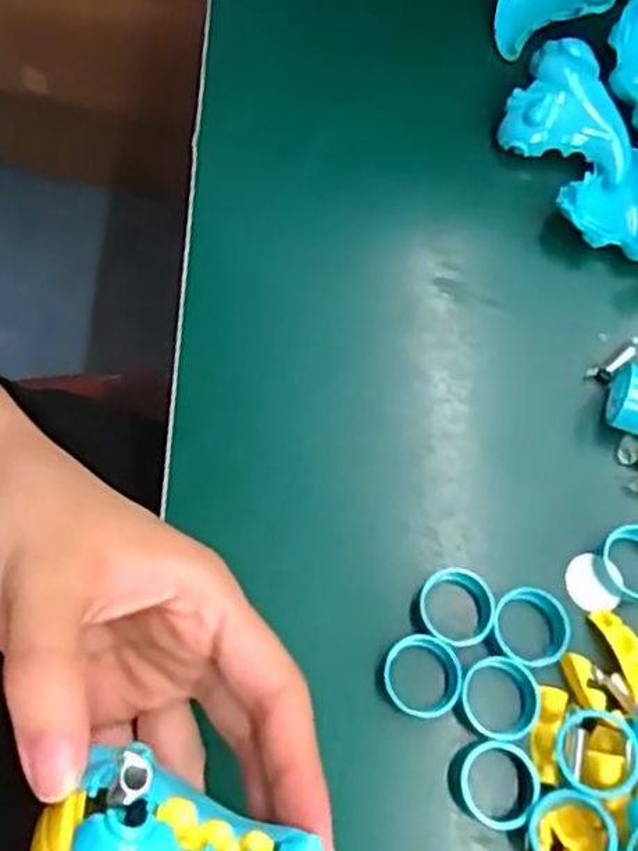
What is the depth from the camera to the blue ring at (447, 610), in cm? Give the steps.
Edges: (458, 567), (458, 649)
Real size across the view ≈ 2.9 cm
Apparent size = 649 − 567 = 82 px
Focal length ≈ 860 px
Depth = focal length × real size ÷ apparent size = 860 × 2.9 ÷ 82 = 30.4 cm
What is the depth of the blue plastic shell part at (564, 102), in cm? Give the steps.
Edges: (505, 105), (632, 147)
Real size across the view ≈ 5.8 cm
Apparent size = √((632 − 505)² + (147 − 105)²) = 134 px
Depth = focal length × real size ÷ apparent size = 860 × 5.8 ÷ 134 = 37.2 cm
